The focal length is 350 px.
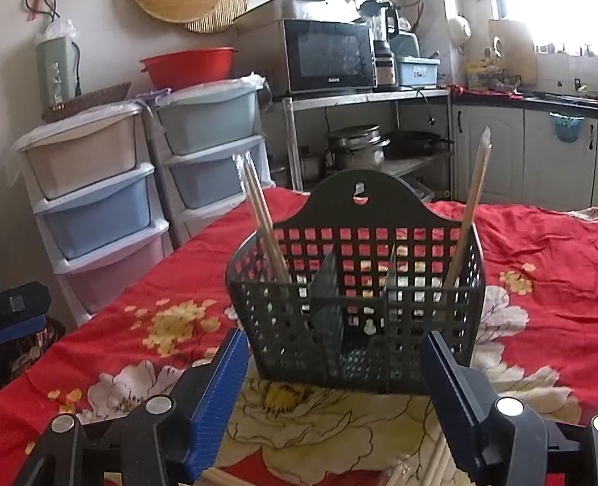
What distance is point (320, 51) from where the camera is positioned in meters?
1.046

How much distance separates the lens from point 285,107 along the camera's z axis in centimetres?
100.4

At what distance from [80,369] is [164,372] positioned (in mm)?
122

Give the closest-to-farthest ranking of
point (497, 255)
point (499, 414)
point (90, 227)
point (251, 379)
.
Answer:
1. point (499, 414)
2. point (251, 379)
3. point (497, 255)
4. point (90, 227)

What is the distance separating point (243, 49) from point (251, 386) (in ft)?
3.928

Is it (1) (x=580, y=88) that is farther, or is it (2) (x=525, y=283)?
(1) (x=580, y=88)

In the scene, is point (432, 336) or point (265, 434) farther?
point (265, 434)

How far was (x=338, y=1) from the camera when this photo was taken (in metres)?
1.497

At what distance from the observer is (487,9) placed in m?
1.681

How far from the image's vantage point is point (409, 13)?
5.848ft

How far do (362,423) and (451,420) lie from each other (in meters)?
0.169

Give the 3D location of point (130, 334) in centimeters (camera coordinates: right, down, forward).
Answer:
(-20.5, 10.8, 37.5)

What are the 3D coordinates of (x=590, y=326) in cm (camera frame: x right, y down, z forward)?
(27.8, 8.0, 24.0)

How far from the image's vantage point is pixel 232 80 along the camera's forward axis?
0.883 m

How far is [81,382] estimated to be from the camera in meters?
0.295

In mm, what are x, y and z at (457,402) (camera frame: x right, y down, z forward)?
(39, 40, 74)

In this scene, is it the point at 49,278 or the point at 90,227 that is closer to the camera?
the point at 90,227

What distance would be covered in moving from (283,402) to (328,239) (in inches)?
5.36

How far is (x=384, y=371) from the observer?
23.9 centimetres

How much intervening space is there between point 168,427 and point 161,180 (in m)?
0.934

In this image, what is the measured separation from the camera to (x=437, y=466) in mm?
179

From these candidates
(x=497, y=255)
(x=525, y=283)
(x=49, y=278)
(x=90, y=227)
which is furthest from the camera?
(x=49, y=278)

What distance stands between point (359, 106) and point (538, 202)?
111.0 centimetres
